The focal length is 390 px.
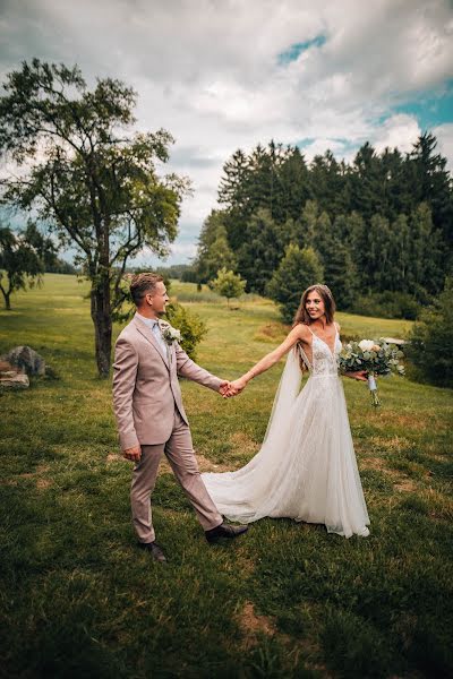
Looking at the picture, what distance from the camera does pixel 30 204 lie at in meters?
14.6

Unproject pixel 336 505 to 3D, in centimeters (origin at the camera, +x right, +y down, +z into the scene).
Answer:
(128, 192, 447)

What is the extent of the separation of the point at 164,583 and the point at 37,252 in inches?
622

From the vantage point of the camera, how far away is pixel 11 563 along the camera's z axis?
3.64 meters

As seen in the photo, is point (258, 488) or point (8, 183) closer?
point (258, 488)

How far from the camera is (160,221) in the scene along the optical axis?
612 inches

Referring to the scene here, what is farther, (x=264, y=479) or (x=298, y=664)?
(x=264, y=479)

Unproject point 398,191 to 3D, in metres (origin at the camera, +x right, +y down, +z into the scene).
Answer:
(32.88, -28.32, 74.06)

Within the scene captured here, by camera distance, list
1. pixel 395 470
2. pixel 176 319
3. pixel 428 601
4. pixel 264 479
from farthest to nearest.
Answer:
pixel 176 319
pixel 395 470
pixel 264 479
pixel 428 601

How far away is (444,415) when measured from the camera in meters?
11.2

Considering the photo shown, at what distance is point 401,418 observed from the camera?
10281mm

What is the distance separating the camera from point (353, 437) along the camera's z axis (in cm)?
848

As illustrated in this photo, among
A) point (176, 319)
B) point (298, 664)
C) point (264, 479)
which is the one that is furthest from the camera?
point (176, 319)

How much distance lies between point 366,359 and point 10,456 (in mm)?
5891

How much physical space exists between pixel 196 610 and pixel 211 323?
4141 centimetres

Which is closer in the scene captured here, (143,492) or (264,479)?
(143,492)

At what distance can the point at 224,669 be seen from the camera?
8.66 feet

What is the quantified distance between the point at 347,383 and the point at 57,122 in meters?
16.9

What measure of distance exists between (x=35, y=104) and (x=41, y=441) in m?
12.7

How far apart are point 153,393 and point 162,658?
2095 millimetres

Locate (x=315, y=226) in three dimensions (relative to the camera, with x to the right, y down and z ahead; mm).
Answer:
(15758, -19973, 68500)

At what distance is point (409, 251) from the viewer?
64938 mm

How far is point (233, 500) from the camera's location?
5.14 meters
